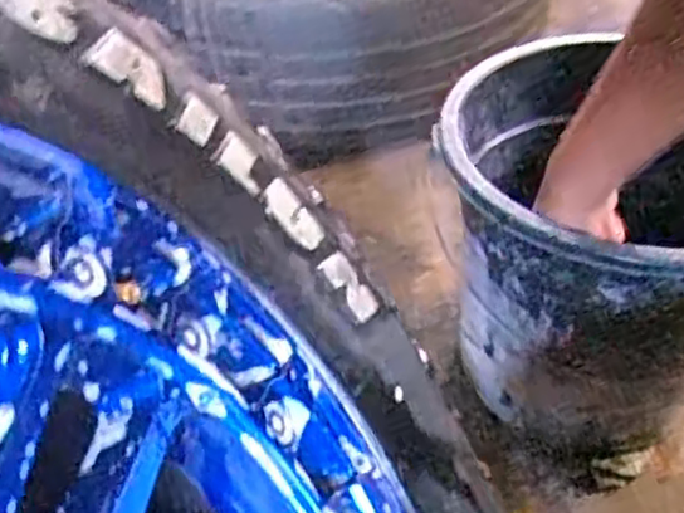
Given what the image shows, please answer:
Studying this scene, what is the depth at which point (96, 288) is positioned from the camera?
32.1 cm

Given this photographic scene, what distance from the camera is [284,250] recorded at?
428mm

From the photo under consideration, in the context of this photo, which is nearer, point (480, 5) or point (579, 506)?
point (579, 506)

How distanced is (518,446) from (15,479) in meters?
0.61

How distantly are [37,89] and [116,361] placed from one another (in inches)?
4.24

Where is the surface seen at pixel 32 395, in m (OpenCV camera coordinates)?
(-0.110, 0.049, 0.302)

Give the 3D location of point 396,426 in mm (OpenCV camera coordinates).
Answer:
(28, 88, 454)

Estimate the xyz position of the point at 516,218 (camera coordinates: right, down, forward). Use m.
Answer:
(0.124, -0.027, 0.651)

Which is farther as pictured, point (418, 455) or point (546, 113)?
point (546, 113)

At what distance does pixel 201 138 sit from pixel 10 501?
17.8 centimetres

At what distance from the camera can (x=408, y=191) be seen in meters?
1.16

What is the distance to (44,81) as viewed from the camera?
1.072 feet

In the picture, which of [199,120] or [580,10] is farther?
[580,10]

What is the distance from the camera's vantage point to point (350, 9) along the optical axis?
1000 millimetres

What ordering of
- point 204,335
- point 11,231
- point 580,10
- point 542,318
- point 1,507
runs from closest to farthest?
point 1,507, point 11,231, point 204,335, point 542,318, point 580,10

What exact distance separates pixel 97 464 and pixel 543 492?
550 millimetres

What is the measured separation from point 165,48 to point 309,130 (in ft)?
2.24

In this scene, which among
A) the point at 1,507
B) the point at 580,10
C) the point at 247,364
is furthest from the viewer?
the point at 580,10

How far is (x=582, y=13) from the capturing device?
1.41m

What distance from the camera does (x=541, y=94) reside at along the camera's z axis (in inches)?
33.92

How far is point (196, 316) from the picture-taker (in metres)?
0.37

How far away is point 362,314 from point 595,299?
0.27 m

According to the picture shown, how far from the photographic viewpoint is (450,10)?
105.4cm
